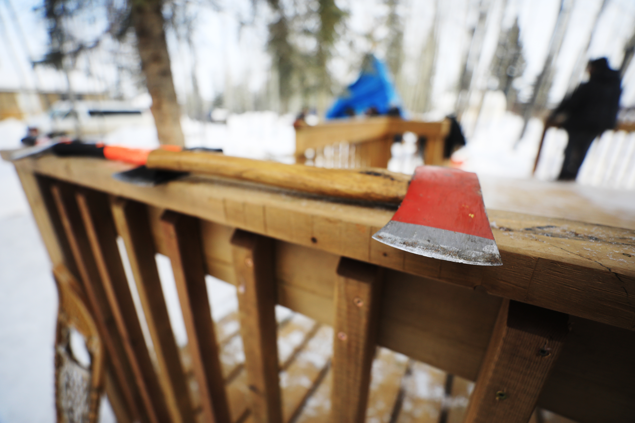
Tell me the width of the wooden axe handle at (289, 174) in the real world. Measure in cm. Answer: approx. 3.6 cm
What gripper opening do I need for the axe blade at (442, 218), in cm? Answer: approx. 11.5 cm
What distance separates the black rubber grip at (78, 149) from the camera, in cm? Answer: approx. 79.8 cm
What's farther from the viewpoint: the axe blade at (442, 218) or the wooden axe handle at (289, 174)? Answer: the wooden axe handle
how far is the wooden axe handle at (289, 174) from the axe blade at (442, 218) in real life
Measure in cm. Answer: approx. 23.8 cm
